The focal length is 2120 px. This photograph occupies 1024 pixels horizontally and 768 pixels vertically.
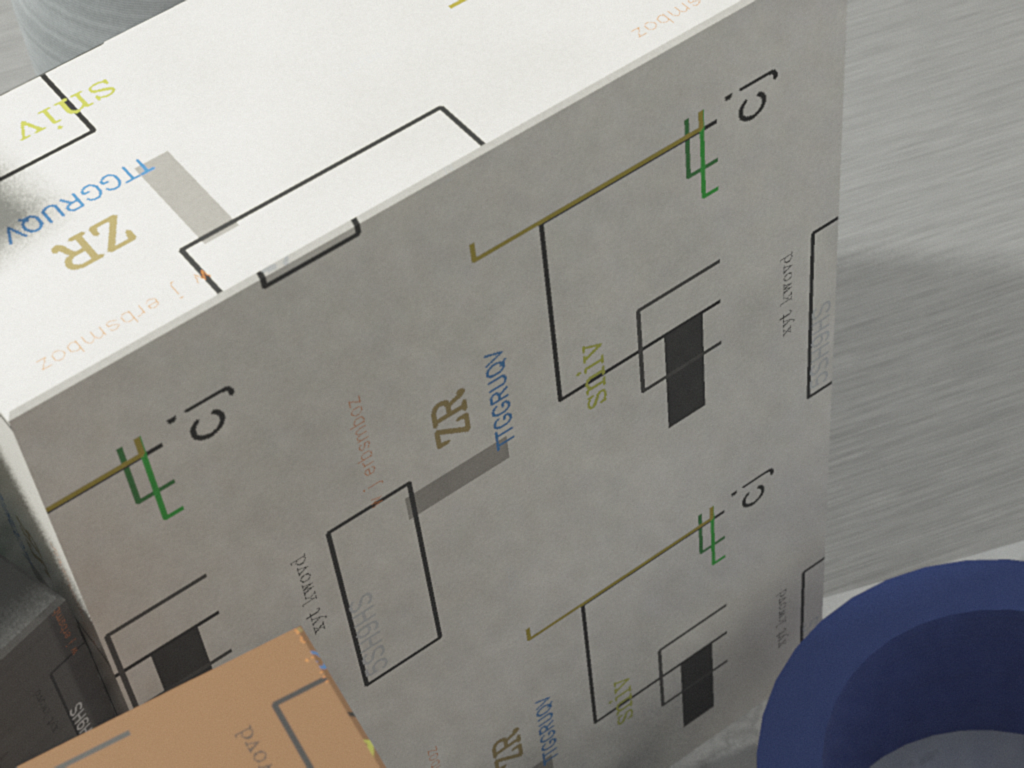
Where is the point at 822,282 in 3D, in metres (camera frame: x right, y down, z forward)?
(0.058, -0.019, 0.395)

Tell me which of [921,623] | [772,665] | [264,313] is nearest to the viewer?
[264,313]

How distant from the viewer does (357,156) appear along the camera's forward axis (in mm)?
316

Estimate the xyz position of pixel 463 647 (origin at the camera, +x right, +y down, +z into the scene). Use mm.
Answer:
(-9, 49, 395)

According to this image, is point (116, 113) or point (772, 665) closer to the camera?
point (116, 113)

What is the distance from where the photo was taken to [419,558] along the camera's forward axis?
369 mm

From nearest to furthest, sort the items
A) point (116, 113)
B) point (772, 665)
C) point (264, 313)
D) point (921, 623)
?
point (264, 313) → point (116, 113) → point (921, 623) → point (772, 665)

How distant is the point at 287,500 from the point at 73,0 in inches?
3.91

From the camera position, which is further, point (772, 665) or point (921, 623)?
point (772, 665)

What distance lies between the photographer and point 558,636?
414 mm

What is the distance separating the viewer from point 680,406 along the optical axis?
0.39 meters

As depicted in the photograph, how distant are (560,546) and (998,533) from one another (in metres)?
0.16

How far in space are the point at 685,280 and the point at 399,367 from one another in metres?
0.06

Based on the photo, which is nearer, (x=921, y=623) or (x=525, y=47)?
(x=525, y=47)

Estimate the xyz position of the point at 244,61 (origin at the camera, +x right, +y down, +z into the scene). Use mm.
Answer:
(-42, -51, 332)

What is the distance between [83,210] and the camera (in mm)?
313

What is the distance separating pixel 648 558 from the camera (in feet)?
1.37

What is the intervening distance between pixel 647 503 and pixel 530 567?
28mm

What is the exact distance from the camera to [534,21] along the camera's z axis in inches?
13.09

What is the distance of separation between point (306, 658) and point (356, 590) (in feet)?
0.30

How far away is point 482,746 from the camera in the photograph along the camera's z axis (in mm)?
422

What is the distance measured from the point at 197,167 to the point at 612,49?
0.07m

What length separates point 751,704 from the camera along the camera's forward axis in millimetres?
486
